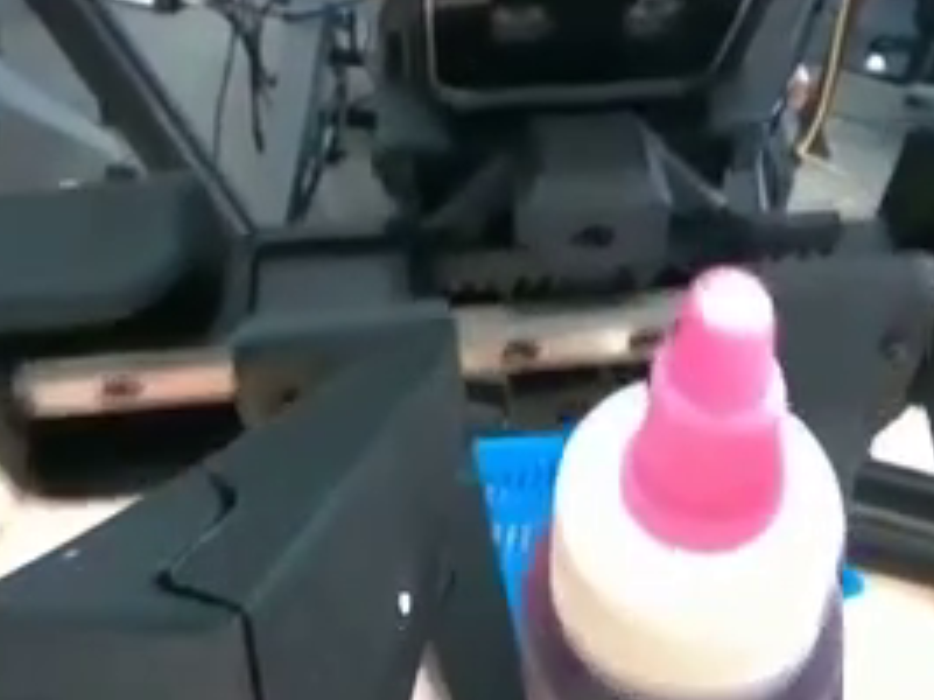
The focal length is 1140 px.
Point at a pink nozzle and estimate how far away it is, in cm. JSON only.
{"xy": [708, 439], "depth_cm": 9.2}
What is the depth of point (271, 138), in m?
1.627
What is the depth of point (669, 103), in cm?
17.1
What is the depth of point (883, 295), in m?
0.157
